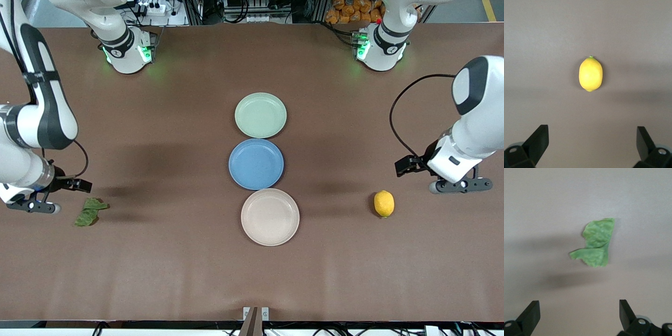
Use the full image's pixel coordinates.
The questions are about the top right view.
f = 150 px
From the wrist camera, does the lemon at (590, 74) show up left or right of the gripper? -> left
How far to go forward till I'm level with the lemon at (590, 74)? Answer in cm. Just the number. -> 21.2
